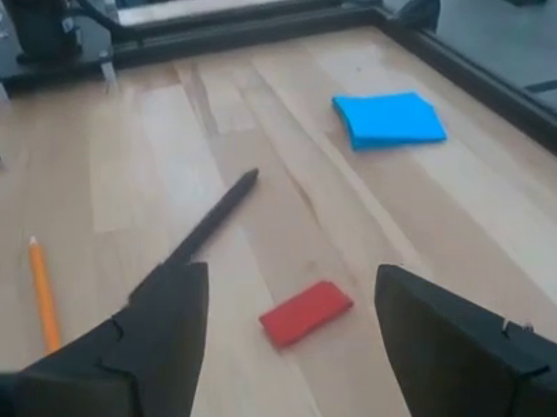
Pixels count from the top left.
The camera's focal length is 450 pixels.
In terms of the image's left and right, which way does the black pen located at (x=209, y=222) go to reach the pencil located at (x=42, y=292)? left
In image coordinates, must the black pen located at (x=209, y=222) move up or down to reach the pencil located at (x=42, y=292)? down
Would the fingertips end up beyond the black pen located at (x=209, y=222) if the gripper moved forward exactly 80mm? no
